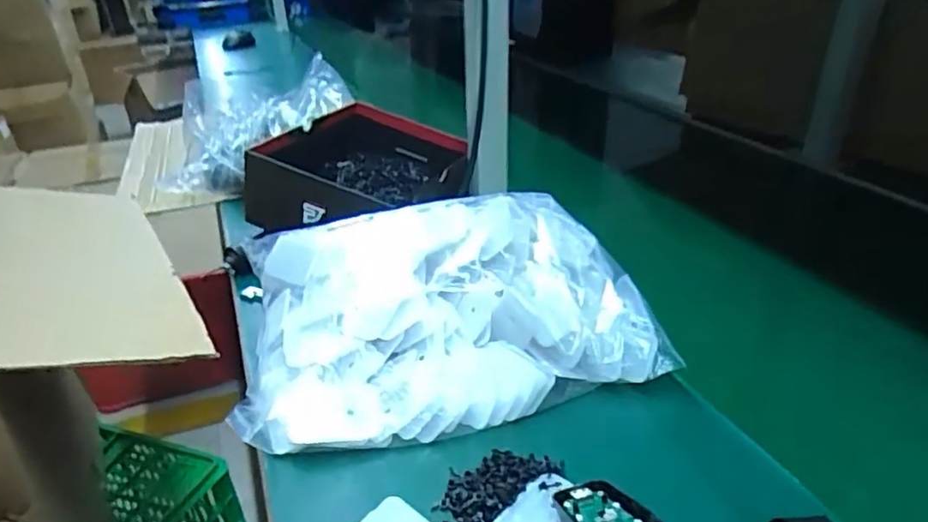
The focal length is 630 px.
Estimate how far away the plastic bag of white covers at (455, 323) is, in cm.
57.0
